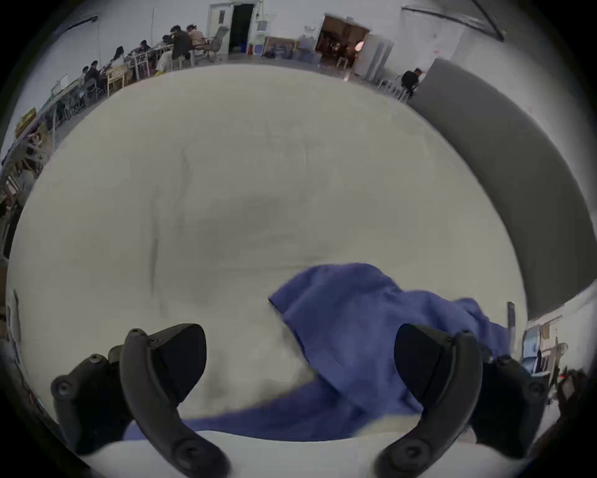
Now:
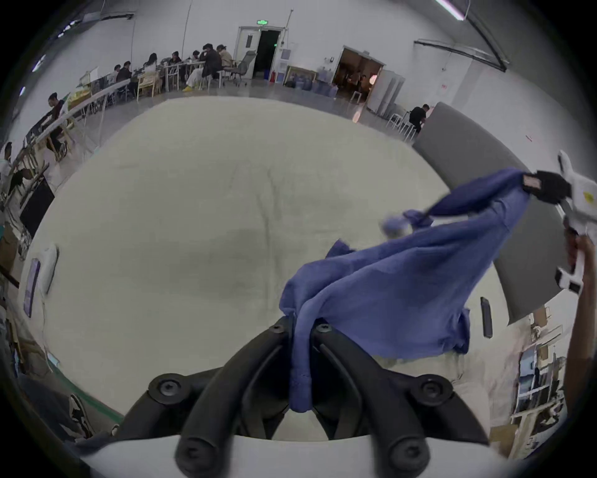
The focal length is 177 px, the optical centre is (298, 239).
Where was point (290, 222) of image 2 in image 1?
[192, 230]
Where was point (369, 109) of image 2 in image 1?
[357, 75]
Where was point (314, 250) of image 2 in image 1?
[233, 286]
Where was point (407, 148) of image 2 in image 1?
[403, 107]
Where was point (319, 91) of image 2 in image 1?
[301, 59]
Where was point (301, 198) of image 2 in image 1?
[225, 176]
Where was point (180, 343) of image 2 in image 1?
out of view
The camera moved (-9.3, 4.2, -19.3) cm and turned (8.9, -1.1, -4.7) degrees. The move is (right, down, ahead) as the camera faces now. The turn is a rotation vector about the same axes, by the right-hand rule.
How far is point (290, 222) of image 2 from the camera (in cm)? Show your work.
In image 1: (192, 230)
Lens distortion: too large to triangulate
Depth ≈ 36.3 cm
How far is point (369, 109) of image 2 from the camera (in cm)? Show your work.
In image 1: (357, 75)
Lens distortion: too large to triangulate
Depth ≈ 514.9 cm
